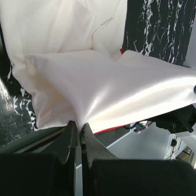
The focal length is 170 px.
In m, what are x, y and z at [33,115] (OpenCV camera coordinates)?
(-0.121, 0.033, 0.312)

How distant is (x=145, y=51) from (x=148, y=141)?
38.2 cm

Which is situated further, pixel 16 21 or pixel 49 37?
pixel 49 37

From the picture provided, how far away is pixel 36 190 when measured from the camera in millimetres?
29

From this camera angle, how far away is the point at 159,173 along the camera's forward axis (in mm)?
32

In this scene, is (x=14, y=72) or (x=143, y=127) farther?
(x=143, y=127)

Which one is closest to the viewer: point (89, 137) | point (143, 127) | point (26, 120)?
point (89, 137)

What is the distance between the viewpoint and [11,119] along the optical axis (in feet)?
0.934

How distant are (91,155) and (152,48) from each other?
18.99 inches

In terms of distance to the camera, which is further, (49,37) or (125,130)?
(125,130)

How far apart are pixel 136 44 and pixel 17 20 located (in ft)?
0.983

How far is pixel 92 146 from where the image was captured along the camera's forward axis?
3.42 inches

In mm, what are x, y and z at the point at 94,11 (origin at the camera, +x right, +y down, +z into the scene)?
(-7, -158, 317)

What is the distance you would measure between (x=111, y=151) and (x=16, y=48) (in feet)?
1.373

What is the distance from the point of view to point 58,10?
26.8 centimetres

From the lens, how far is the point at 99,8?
32.3 cm

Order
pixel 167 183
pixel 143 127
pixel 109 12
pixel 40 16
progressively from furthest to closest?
pixel 143 127
pixel 109 12
pixel 40 16
pixel 167 183

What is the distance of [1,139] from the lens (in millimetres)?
283

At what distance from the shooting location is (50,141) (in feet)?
1.184

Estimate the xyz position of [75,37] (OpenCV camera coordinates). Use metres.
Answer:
(-0.041, -0.110, 0.309)

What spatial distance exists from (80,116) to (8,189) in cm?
10.6

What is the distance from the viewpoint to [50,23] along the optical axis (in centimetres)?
26.8

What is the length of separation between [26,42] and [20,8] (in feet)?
0.149
